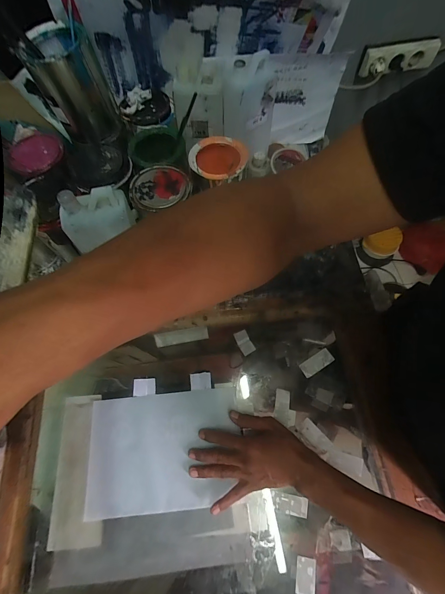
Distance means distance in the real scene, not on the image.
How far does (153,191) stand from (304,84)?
1.412 feet

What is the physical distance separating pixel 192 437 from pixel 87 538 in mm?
203

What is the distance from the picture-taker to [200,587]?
39.2 cm

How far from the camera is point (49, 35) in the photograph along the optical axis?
45.6cm

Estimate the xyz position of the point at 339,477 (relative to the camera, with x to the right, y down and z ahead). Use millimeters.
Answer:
(159, 246, 385)

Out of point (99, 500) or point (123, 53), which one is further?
point (123, 53)

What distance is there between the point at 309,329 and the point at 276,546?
1.113ft

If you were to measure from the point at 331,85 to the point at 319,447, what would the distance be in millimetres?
737

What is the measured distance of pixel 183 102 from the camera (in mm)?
541

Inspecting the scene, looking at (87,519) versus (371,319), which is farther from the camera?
(371,319)

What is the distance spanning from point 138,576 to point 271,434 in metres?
0.270

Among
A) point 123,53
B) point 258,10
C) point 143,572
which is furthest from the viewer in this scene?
point 123,53

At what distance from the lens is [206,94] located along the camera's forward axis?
1.753 ft

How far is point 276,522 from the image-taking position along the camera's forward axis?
16.65 inches

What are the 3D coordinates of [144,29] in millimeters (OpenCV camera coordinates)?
(-134, -460, 485)

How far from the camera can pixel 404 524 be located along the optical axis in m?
0.325

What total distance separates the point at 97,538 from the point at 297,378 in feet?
1.295

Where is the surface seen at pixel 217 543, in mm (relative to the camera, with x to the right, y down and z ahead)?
(-8, 358, 411)

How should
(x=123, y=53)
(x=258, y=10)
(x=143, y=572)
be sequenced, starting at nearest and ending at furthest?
(x=143, y=572) < (x=258, y=10) < (x=123, y=53)

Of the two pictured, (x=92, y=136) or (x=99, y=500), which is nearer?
(x=99, y=500)

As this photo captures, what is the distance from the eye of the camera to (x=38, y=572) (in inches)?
15.97

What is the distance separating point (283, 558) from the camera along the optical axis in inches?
15.89

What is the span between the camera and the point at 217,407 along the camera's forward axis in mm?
484
